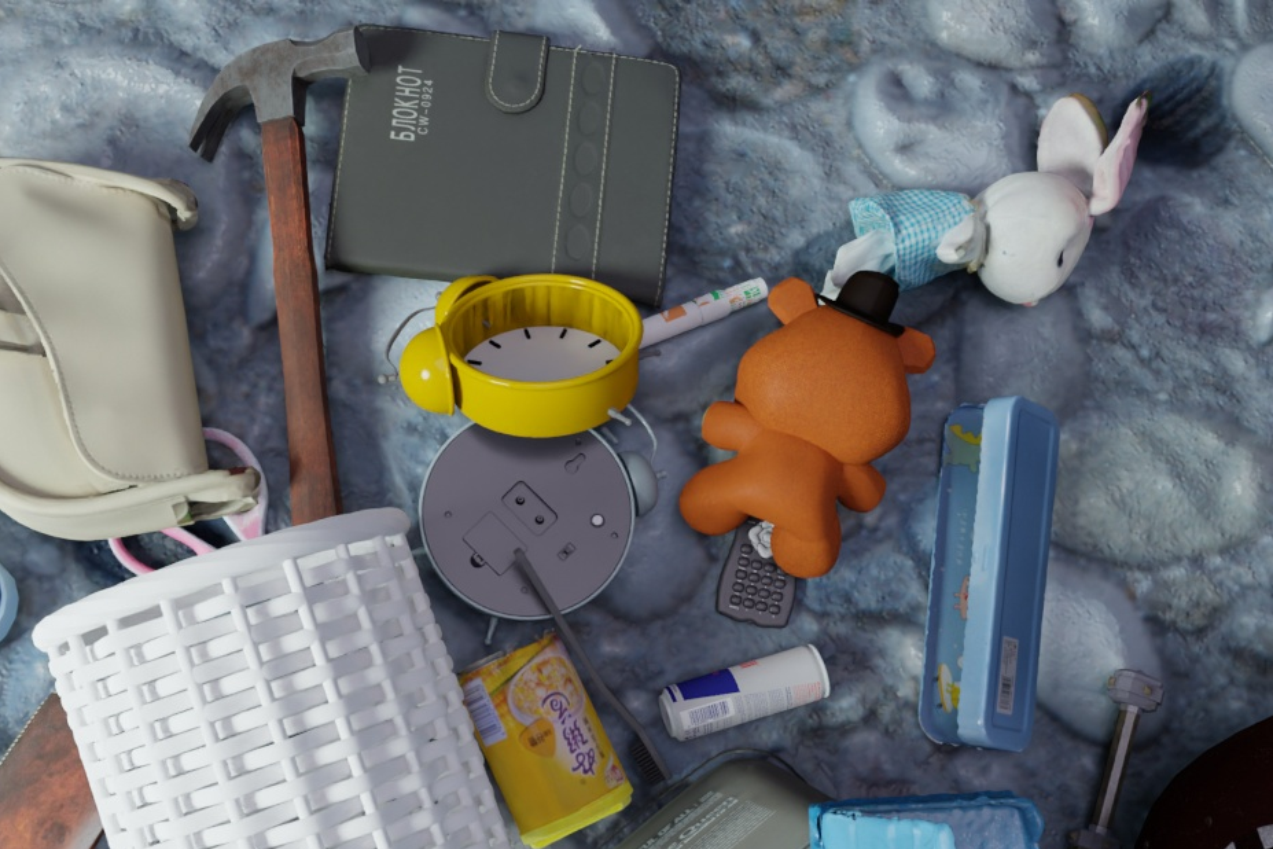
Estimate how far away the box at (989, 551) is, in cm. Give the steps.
Opposite edges: (1005, 398), (973, 746)
True size: about 20.9 cm
Size in pixels = sqrt((1005 - 973)^2 + (746 - 398)^2) = 349 px
Focal length: about 1260 px
Depth = focal length * true size / size in pixels = 1260 * 20.9 / 349 = 75.5 cm
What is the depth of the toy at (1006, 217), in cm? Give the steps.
Opposite edges: (822, 292), (1143, 133)
True size: about 21.5 cm
Size in pixels = sqrt((1143 - 822)^2 + (292 - 133)^2) = 358 px
Depth = focal length * true size / size in pixels = 1260 * 21.5 / 358 = 75.7 cm
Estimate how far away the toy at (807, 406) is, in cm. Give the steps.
Opposite edges: (896, 284), (772, 551)
True size: about 16.8 cm
Size in pixels = sqrt((896 - 772)^2 + (551 - 284)^2) = 294 px
Depth = focal length * true size / size in pixels = 1260 * 16.8 / 294 = 72.0 cm
